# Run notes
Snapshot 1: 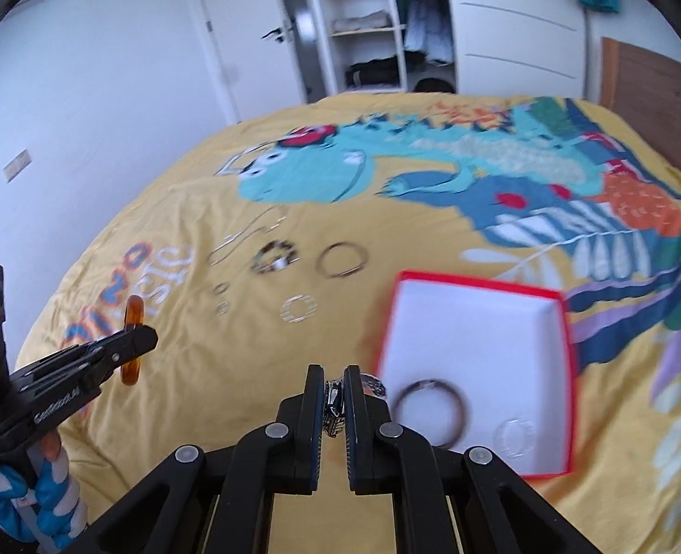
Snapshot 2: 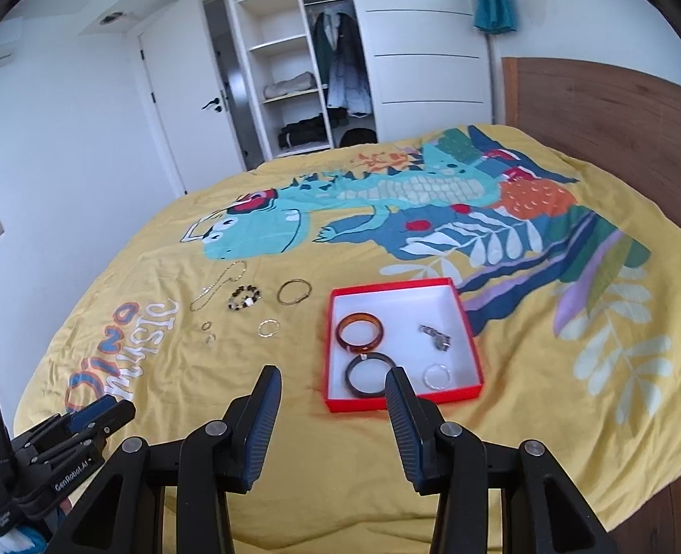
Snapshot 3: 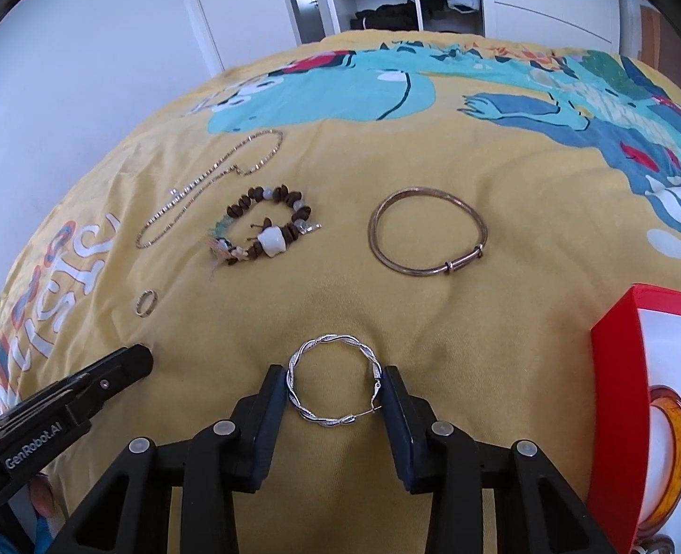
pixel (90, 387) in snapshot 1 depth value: 0.101 m
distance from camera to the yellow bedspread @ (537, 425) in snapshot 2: 0.269 m
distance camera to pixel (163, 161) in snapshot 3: 0.301 m
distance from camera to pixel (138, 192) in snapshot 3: 0.262 m
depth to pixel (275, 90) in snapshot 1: 1.712 m
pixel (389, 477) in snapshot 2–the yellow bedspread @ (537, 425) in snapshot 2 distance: 0.200 m
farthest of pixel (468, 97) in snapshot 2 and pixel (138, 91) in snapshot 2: pixel (138, 91) in snapshot 2
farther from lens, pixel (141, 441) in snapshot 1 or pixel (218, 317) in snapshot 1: pixel (218, 317) in snapshot 1
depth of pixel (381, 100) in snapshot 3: 0.281 m
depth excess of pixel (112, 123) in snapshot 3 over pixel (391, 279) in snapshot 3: 0.949 m
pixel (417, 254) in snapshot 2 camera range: 0.577 m
